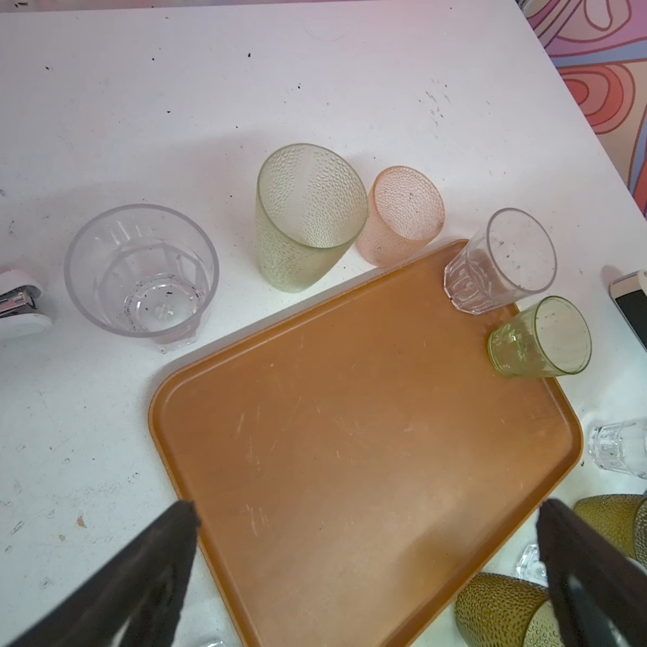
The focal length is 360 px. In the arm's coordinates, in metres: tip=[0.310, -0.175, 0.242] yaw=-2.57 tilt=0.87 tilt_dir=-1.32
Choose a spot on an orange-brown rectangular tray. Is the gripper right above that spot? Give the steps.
Orange-brown rectangular tray: pixel (362, 461)
Going straight down, the gripper lands at: (265, 480)
Offset right in the picture: about 0.083 m
Offset up in the picture: about 0.013 m
Picture right, in the arm's axes = (cos(yaw), sin(yaw)) = (cos(-2.57), sin(-2.57)) = (-0.841, -0.541)
Picture up, in the arm's axes = (-sin(yaw), cos(yaw)) = (0.541, -0.841)
Move = offset right * picture right + offset up * picture up = 0.083 * (-0.841, -0.541) + 0.013 * (0.541, -0.841) = (-0.063, -0.056) m
Goal = tip + move = (0.310, -0.175) + (-0.063, -0.056) = (0.247, -0.231) m
Length of the move = sqrt((-0.063)^2 + (-0.056)^2) = 0.084 m
Lined up (within 0.02 m)? 0.084 >= 0.02, so no
